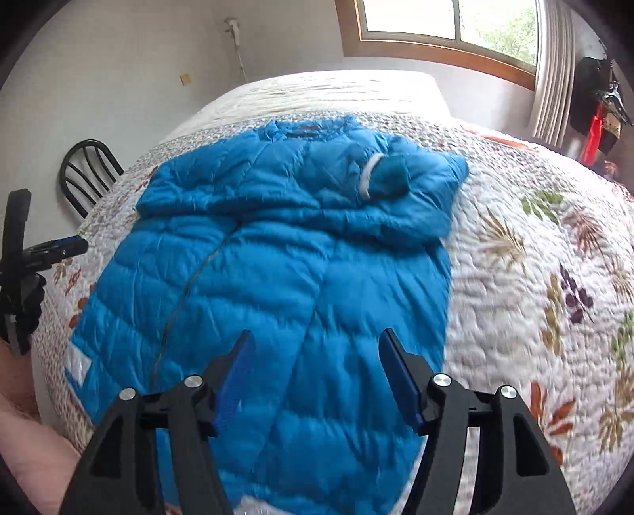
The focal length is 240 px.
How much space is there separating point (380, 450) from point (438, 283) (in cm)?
13.3

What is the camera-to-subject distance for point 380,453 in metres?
0.117

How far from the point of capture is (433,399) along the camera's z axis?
6.6cm

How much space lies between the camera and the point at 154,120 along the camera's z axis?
1.056 m

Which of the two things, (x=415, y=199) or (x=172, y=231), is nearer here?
(x=415, y=199)

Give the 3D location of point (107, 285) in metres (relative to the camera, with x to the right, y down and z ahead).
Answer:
(-0.298, 0.021, 0.251)

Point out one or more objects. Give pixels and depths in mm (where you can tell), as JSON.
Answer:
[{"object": "dark teal knit cuff", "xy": [386, 178], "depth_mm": 241}, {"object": "pale curtain", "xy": [555, 75]}]

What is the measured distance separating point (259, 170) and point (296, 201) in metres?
0.080

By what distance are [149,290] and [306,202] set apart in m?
0.198

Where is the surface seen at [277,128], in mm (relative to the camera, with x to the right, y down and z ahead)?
(-74, -261, 390)

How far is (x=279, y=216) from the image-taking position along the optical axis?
0.806ft

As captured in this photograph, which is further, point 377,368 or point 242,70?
point 242,70

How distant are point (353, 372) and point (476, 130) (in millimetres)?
598

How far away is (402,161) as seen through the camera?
24.3 centimetres

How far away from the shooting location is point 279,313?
0.182 m

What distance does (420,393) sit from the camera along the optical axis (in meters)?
0.068

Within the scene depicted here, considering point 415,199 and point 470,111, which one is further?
point 470,111

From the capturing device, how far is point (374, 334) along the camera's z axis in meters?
0.162
